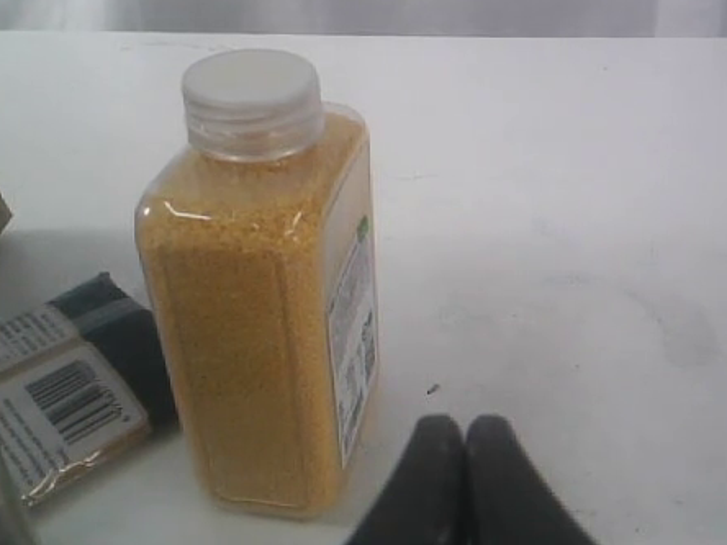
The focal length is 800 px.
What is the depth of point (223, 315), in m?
0.25
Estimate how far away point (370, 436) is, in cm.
33.9
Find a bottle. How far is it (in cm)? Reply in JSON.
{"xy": [264, 301], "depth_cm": 24.1}
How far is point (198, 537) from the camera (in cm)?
29.9
